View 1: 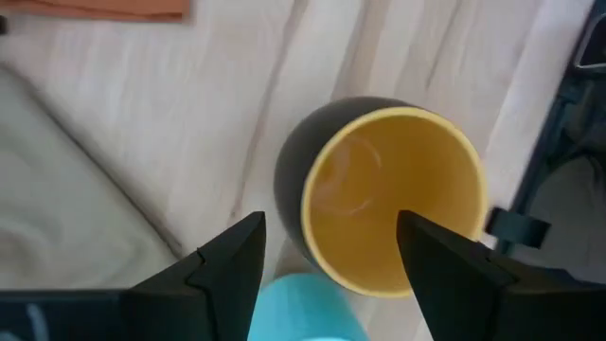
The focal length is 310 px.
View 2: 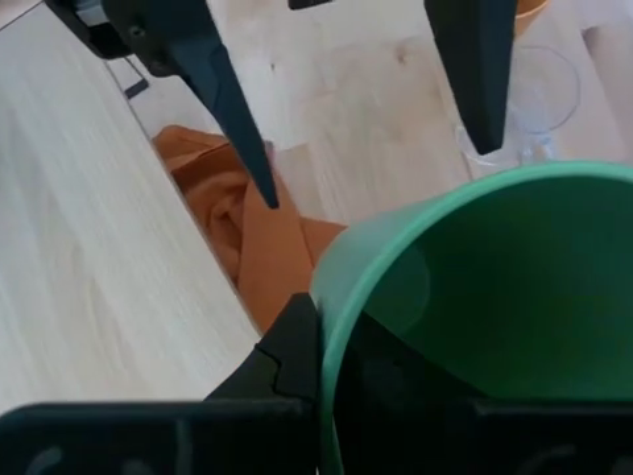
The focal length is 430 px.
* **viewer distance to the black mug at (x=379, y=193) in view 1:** 0.24 meters.
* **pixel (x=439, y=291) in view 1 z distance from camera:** 0.08 meters.
